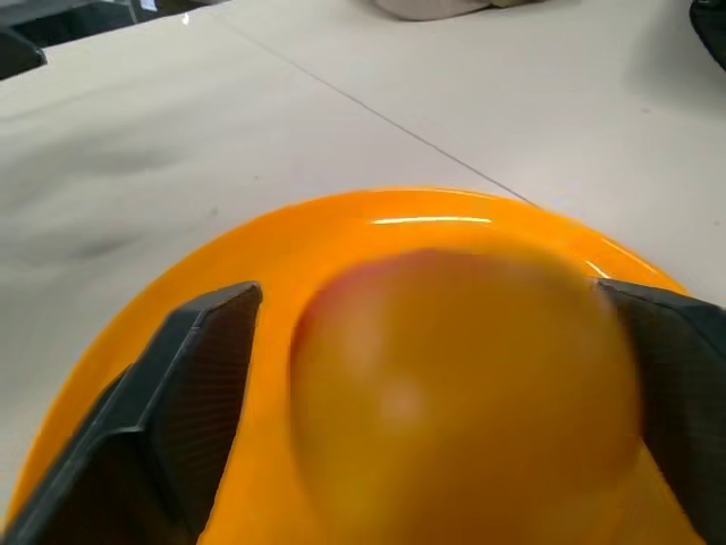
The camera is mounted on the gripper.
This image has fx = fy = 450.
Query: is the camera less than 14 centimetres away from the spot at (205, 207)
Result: no
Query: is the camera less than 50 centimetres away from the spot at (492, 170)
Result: yes
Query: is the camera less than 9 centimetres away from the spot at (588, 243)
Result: no
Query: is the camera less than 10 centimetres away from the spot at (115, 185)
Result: no
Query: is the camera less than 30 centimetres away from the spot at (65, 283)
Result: yes
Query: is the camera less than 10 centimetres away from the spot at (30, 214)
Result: no
